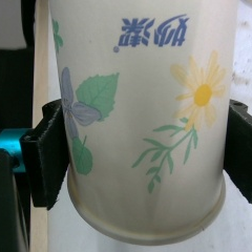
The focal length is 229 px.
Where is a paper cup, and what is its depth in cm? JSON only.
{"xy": [143, 105], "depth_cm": 7.0}
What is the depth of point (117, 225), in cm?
8.5
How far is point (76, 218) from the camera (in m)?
0.161
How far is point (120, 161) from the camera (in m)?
0.077
